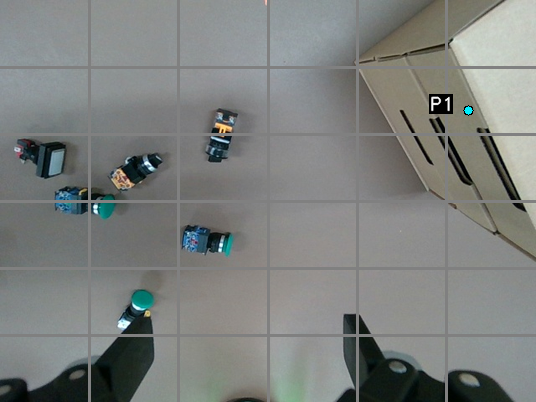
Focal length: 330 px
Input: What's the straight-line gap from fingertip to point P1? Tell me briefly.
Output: It's 23.8 centimeters.
